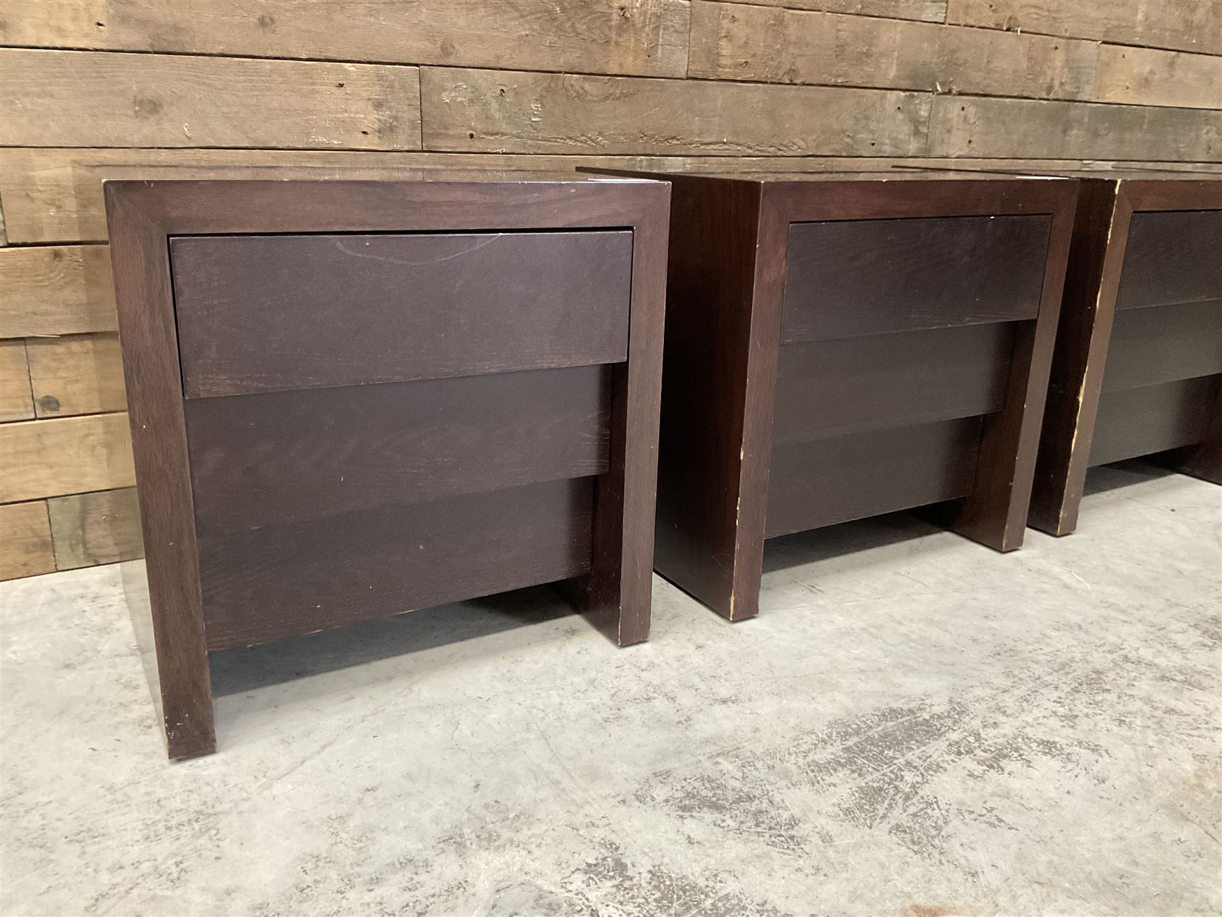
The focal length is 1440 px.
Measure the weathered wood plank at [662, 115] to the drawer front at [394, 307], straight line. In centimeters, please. approx. 89 centimeters
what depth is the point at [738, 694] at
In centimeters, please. approx. 177 centimeters
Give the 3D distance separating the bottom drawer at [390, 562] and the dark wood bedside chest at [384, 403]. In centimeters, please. approx. 21 centimeters
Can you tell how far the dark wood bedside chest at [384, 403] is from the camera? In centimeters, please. approx. 166 centimeters
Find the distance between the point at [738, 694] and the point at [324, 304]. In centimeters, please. approx. 68 centimeters
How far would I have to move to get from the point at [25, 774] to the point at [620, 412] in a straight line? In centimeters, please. approx. 80 centimeters
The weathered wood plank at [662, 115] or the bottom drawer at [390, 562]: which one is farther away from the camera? the weathered wood plank
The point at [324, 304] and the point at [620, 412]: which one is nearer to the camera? the point at [324, 304]
